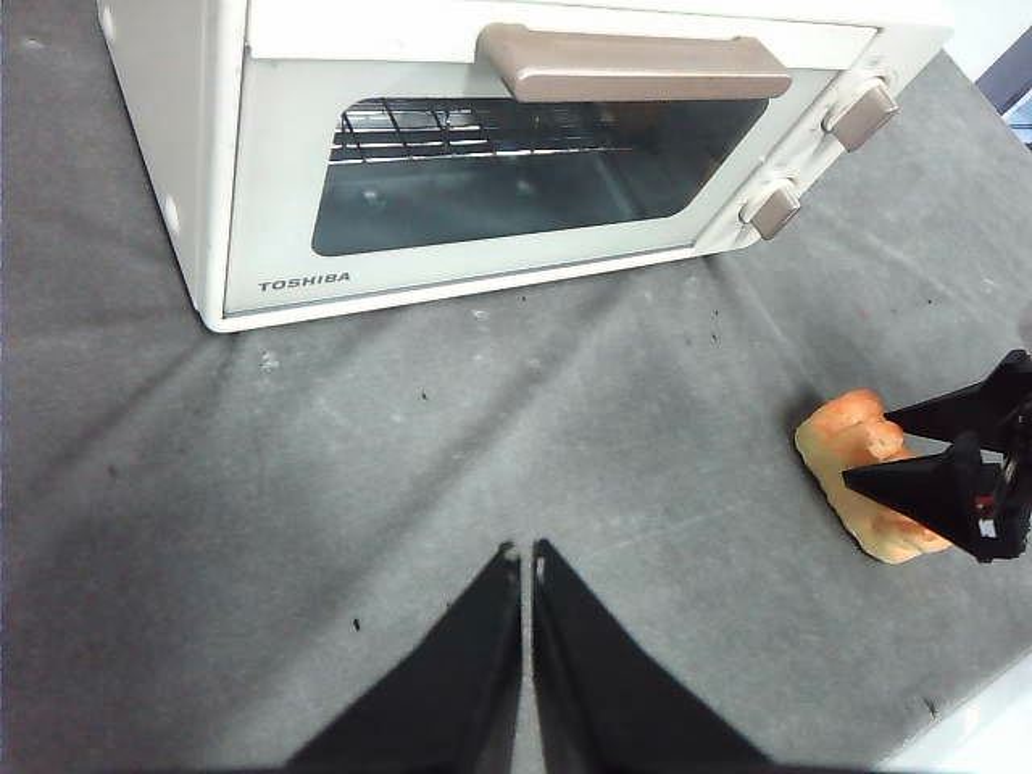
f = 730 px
(1) Give the position of the beige handle in the camera frame (x right, y down, z forward), in cm.
Solution: (0.5, -10.5, 23.9)
(2) What translation vector, in cm, points from the camera to the bread? Axes: x right, y down, z forward.
Solution: (19.1, 2.8, 44.0)
